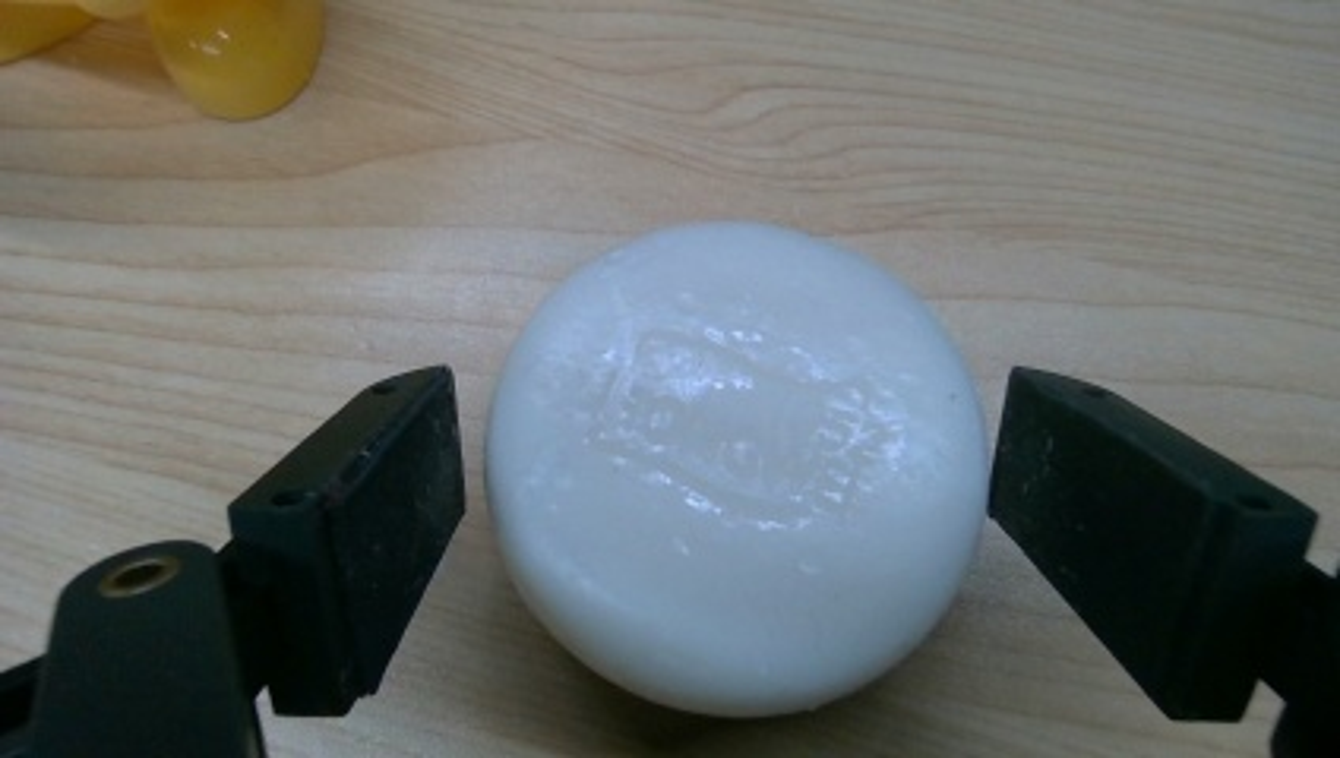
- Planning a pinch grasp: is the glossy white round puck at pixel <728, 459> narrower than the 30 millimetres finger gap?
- nope
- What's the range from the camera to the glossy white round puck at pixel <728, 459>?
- I'd say 82 millimetres.
